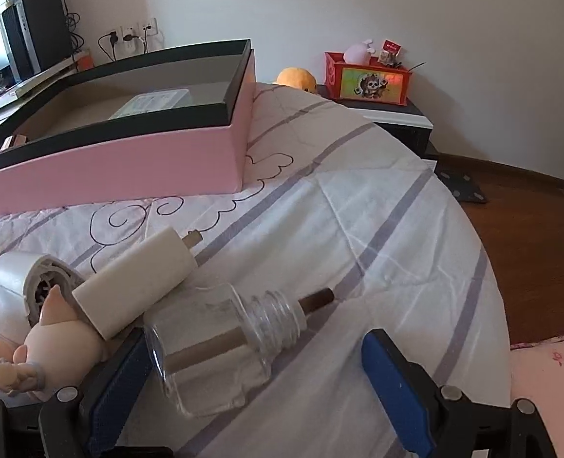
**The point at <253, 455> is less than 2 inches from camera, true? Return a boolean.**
false

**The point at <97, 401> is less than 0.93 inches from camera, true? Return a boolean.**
false

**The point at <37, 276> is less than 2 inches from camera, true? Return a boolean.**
false

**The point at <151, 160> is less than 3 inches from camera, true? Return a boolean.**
false

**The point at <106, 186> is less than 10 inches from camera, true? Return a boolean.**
true

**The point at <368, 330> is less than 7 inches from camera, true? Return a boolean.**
true

